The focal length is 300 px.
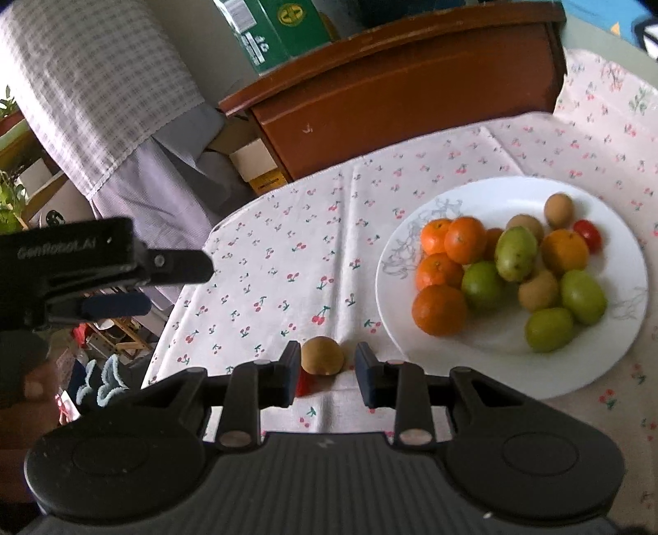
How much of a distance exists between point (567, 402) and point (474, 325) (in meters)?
0.076

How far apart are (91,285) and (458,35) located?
0.413 metres

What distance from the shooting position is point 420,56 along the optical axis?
0.930 ft

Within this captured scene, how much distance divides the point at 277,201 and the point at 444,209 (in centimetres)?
25.0

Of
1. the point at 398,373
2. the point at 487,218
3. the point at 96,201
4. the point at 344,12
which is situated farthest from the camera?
the point at 96,201

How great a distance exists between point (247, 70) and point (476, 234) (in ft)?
2.560

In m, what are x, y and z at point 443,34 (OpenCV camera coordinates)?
(0.139, -0.283, 0.254)

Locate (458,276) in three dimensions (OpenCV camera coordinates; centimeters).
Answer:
(8.3, 0.0, 17.8)

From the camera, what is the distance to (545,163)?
23.8 cm

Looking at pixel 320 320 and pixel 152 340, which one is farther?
pixel 152 340

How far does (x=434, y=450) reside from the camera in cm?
5.3

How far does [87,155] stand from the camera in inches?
17.47

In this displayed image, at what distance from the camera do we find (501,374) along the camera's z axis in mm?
135

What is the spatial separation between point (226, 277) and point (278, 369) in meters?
0.268

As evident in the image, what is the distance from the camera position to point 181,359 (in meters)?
0.279

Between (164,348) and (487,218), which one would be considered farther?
(164,348)

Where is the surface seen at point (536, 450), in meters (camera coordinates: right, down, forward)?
(0.043, 0.036, 0.044)

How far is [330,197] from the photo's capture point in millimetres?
364

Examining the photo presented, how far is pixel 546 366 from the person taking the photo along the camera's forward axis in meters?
0.124

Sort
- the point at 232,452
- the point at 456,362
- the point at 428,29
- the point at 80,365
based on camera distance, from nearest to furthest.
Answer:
the point at 232,452, the point at 456,362, the point at 428,29, the point at 80,365

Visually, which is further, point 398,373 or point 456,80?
point 456,80

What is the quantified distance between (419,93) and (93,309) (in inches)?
16.08

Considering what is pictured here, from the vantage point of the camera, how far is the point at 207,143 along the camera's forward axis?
0.568 m
